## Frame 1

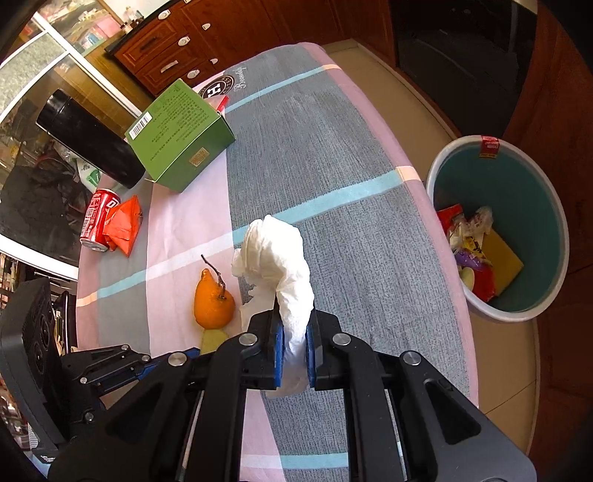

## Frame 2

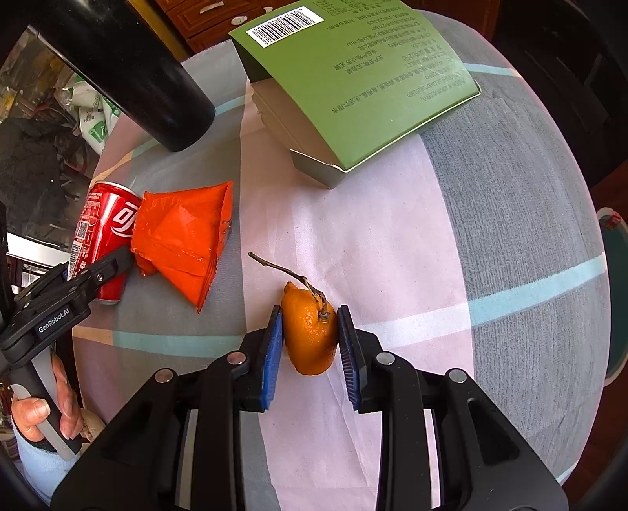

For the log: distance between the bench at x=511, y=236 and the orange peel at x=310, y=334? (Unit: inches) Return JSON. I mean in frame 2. {"result_in": 5.3}
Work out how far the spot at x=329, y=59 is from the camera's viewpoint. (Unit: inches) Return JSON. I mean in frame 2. {"result_in": 3.1}
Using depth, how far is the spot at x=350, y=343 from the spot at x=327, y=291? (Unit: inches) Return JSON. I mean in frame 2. {"result_in": 1.8}
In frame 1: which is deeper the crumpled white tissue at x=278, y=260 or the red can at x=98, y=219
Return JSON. {"result": "red can"}
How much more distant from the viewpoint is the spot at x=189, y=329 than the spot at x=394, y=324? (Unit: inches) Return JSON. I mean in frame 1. {"result_in": 2.0}
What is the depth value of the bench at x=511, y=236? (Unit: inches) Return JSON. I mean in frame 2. {"result_in": 4.5}
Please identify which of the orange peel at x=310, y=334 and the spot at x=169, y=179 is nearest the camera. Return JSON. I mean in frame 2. {"result": "orange peel at x=310, y=334"}
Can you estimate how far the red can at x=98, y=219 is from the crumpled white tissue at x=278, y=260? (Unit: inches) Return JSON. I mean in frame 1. {"result_in": 13.6}
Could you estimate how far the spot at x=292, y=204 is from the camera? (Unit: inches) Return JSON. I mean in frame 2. {"result_in": 5.9}
